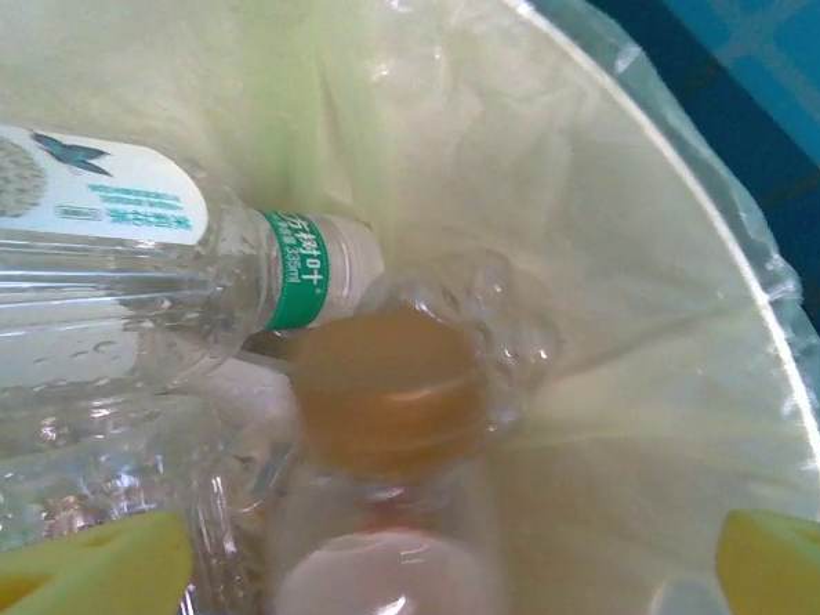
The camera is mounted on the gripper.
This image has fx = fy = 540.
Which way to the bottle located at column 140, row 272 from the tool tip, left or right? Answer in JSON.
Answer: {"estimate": "left"}
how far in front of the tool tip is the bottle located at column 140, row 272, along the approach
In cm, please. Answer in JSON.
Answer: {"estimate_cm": 4.9}
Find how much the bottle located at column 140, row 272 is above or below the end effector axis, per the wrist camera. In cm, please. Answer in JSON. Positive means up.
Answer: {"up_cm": 3.1}
